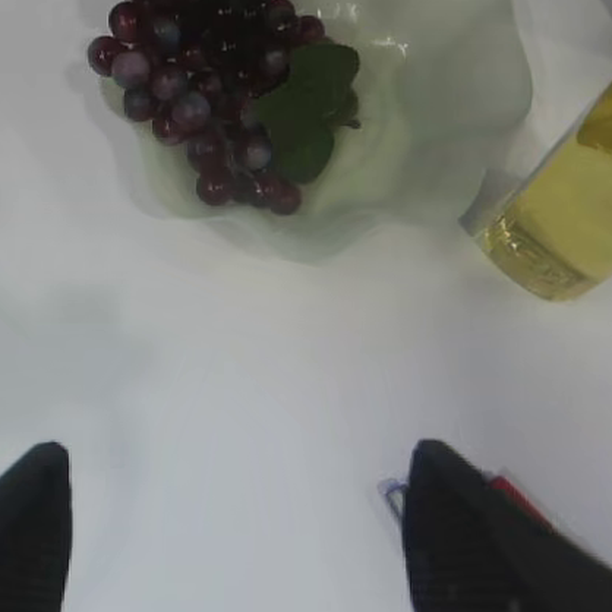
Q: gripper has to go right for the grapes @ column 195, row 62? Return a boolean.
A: false
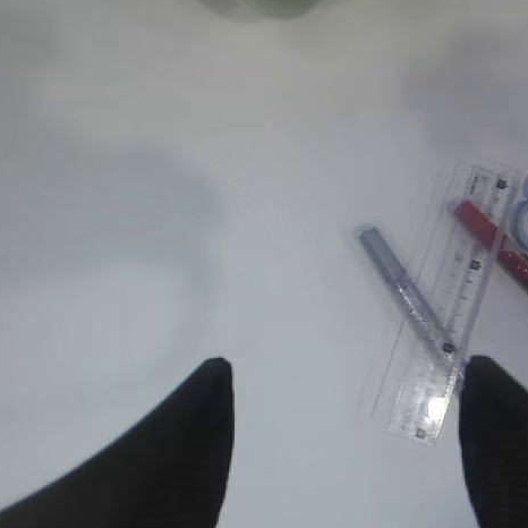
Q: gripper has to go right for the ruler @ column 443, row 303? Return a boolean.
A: true
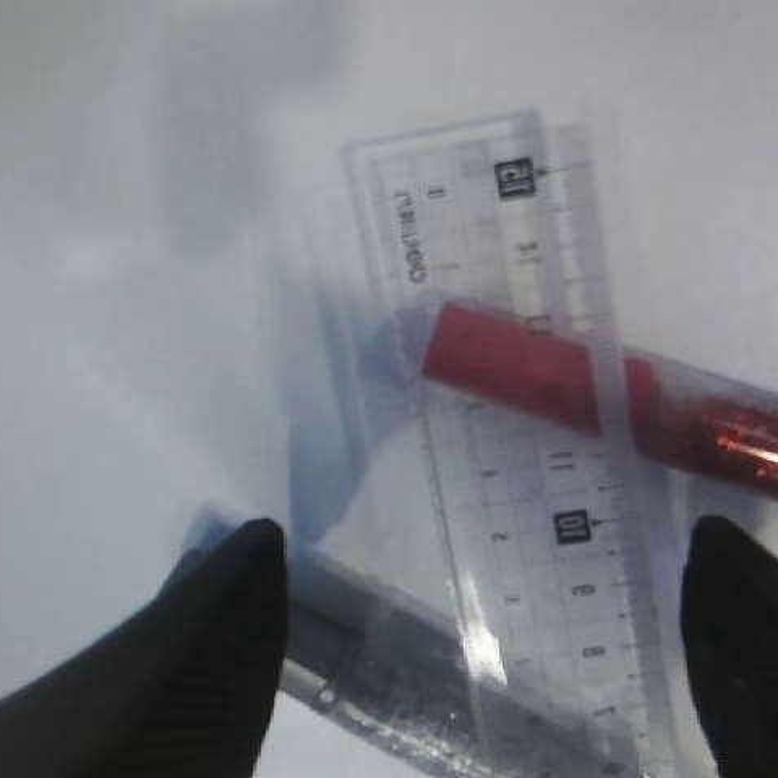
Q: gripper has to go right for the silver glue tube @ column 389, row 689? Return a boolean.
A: false
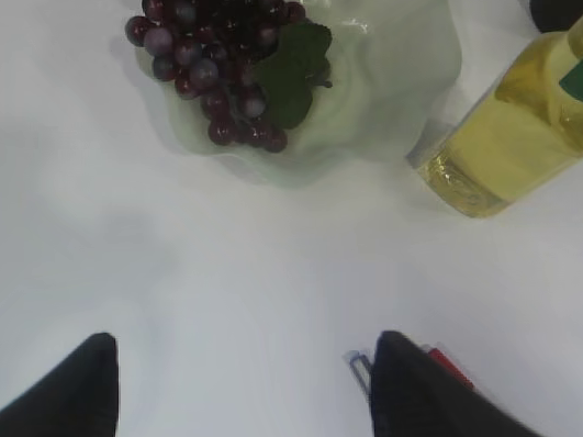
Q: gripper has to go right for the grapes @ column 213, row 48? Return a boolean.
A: false
